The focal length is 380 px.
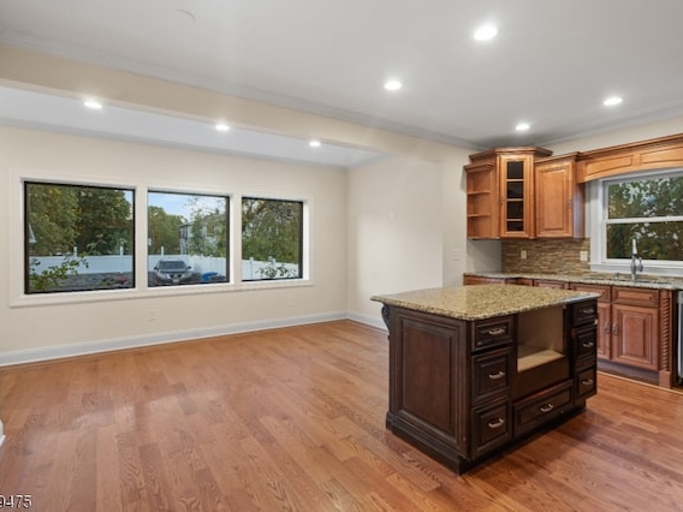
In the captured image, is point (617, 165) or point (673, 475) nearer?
point (673, 475)

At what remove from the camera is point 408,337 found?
2.46 metres

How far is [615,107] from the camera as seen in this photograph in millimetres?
3755

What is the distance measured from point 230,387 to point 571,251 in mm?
4221

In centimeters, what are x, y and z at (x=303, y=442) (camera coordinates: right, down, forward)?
(-25, 124, 252)

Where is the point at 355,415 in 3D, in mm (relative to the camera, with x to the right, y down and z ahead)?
(109, 1218, 2894)

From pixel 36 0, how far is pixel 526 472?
12.7 feet

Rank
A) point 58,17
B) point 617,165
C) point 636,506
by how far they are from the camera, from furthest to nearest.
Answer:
point 617,165
point 58,17
point 636,506

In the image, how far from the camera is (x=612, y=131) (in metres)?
4.24

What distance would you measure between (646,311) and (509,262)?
6.56 ft

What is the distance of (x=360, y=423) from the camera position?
2.76 meters

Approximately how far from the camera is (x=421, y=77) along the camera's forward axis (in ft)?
10.3

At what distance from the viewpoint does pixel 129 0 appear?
2195 millimetres

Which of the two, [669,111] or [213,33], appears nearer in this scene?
[213,33]

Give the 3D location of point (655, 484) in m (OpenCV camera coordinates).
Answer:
(1.69, 1.23, 1.99)

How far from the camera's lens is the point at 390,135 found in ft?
14.1

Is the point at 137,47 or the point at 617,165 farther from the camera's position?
the point at 617,165

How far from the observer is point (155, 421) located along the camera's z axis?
9.33ft

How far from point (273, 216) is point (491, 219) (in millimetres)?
3294

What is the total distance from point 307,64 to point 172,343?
3896mm

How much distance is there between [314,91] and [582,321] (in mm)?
2894

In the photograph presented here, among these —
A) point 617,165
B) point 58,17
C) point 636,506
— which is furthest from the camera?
point 617,165

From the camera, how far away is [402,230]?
5.56 m
